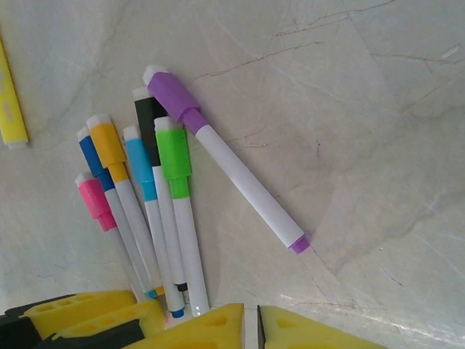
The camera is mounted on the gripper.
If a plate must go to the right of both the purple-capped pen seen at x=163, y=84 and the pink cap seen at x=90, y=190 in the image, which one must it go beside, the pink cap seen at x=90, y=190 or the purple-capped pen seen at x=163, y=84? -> the purple-capped pen
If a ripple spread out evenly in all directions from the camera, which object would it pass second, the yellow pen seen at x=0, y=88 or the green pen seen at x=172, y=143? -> the yellow pen
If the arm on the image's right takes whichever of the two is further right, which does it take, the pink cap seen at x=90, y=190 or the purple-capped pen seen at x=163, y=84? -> the purple-capped pen
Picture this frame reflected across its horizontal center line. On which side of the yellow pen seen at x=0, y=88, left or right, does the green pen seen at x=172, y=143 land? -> right
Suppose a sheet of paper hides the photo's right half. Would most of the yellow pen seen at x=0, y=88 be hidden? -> no
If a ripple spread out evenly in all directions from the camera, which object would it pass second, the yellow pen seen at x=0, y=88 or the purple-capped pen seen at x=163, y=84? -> the yellow pen
